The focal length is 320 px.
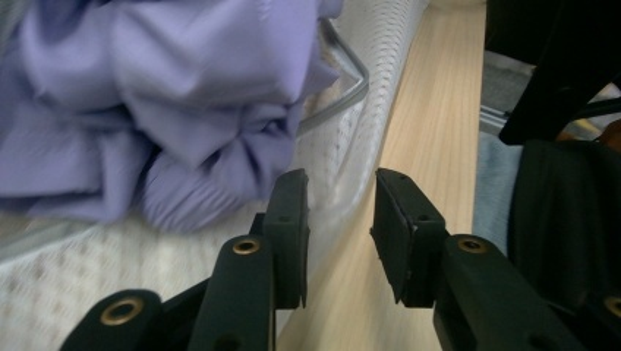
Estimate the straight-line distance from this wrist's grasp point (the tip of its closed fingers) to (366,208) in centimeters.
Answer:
3.9

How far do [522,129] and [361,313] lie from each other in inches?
15.26

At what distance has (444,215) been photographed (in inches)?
6.10

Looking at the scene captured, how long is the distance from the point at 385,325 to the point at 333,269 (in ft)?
0.096

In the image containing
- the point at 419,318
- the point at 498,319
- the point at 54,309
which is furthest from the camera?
the point at 419,318

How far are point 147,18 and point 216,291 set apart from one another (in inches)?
2.78

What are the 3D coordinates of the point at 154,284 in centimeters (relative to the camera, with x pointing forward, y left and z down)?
(10.2, 5.0, 3.5)

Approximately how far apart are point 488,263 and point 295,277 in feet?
0.132

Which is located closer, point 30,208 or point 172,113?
point 172,113

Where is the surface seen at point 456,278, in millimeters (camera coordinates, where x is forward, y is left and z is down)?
(63, -29, 21)

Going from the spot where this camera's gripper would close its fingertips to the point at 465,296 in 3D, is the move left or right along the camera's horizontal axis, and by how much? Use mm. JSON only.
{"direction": "right", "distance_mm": 18}

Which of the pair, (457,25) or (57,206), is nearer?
(57,206)

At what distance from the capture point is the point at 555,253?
19.2 cm

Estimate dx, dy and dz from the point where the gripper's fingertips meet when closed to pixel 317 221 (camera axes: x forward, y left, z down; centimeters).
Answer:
(2.6, 0.7, 1.4)

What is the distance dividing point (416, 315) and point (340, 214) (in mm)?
51

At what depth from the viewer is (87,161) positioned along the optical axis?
0.114m

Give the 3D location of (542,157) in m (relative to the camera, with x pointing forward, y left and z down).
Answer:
(0.247, -0.183, -0.014)

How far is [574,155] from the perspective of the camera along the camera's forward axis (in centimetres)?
25.2

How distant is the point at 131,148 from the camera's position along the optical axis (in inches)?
4.60

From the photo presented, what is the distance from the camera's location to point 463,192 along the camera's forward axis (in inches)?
6.47

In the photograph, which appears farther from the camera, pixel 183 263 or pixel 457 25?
pixel 457 25

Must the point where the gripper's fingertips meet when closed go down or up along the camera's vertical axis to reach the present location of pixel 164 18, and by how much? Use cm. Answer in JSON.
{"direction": "up", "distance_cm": 4.7}

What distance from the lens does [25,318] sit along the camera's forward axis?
0.105 m

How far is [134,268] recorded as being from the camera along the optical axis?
4.60 inches

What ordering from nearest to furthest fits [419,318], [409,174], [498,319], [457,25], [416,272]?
[498,319], [416,272], [419,318], [409,174], [457,25]

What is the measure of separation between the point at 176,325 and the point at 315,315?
7.1 centimetres

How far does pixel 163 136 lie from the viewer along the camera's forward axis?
9.0 centimetres
